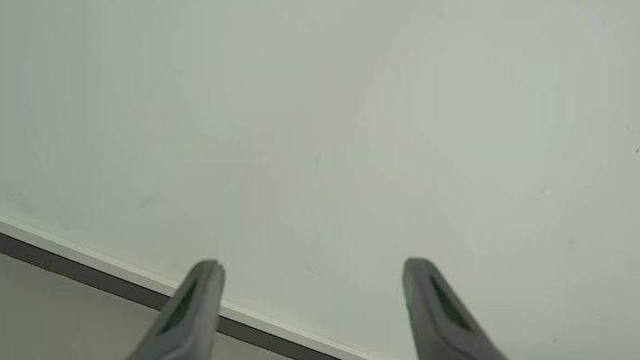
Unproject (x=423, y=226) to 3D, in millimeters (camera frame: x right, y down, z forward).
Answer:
(161, 72, 693)

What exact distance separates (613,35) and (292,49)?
0.403 m

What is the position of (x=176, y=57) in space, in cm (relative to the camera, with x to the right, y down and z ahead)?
(-18.1, -15.5, 58.3)

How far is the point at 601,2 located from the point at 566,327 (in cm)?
53.6

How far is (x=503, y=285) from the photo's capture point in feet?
2.433

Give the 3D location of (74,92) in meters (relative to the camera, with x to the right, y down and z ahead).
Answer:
(-0.325, -0.116, 0.595)

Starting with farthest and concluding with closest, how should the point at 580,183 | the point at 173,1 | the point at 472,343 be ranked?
1. the point at 580,183
2. the point at 173,1
3. the point at 472,343

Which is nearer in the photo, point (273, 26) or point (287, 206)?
point (273, 26)

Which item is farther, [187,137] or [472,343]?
[187,137]

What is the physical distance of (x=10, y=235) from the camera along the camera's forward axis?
0.665 meters

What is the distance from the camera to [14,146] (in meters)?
0.621

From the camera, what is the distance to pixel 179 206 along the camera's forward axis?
66.8 centimetres

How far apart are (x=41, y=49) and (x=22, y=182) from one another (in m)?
0.202

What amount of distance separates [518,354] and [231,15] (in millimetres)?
752

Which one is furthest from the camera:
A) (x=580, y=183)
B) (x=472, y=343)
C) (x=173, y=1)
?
(x=580, y=183)

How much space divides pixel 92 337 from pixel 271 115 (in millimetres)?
430

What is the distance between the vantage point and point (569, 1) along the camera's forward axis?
57.0cm

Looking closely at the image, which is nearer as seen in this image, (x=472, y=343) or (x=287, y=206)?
(x=472, y=343)

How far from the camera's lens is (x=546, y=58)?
597 millimetres

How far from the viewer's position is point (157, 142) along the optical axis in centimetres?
62.7

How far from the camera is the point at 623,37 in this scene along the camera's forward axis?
0.589m

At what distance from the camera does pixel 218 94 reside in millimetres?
603

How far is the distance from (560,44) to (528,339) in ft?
1.675
